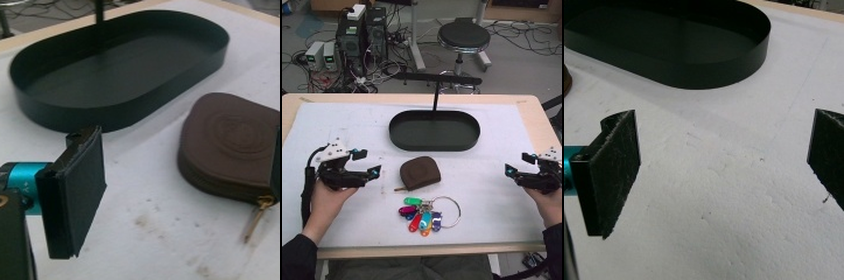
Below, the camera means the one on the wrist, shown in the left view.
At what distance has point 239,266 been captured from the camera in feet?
0.56

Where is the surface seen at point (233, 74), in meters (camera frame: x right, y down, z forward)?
(0.123, -0.086, 0.352)

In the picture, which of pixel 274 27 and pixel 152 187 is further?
pixel 274 27

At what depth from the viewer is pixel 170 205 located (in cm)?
20.2

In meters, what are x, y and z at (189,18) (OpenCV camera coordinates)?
(0.077, -0.188, 0.419)

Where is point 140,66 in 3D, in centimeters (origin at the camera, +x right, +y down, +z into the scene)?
(0.1, -9.4, 35.5)

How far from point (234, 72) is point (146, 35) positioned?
0.498 ft

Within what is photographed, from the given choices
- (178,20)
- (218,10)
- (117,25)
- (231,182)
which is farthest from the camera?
(218,10)

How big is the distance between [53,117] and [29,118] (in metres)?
0.04

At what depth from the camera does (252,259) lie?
17.3cm

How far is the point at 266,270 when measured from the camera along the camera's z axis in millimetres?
168

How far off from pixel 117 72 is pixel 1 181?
0.27m

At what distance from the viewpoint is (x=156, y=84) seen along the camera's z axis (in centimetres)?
32.5

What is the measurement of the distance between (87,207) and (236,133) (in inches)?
6.51

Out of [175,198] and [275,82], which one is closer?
[175,198]

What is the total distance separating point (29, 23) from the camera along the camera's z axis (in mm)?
1994

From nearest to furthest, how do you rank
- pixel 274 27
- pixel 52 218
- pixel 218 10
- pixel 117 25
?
pixel 52 218, pixel 117 25, pixel 274 27, pixel 218 10

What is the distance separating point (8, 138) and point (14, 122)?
0.02 meters

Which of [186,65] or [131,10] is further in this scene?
[131,10]

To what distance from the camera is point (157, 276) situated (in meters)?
0.17

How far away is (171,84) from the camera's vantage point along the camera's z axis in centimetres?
28.3

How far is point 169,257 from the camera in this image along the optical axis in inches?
6.83

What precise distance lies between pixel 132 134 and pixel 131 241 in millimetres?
105
